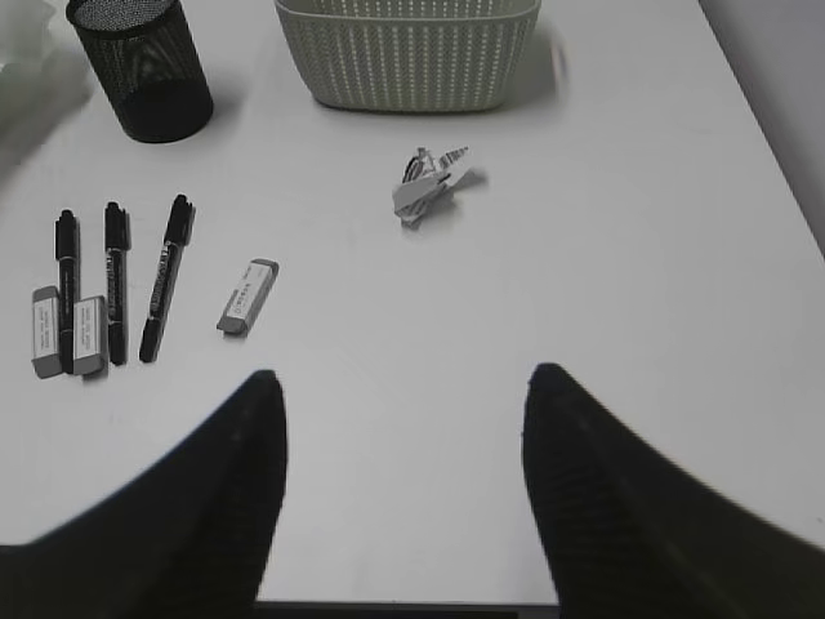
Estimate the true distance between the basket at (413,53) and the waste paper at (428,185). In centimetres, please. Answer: Just about 10.7 cm.
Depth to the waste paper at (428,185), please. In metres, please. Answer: The camera is 0.433 m from the waste paper at (428,185).
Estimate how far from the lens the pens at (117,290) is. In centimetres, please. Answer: Roughly 41.1 cm.
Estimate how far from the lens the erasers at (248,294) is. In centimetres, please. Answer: Roughly 40.0 cm from the viewpoint.
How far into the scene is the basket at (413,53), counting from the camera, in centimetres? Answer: The depth is 46.7 cm.
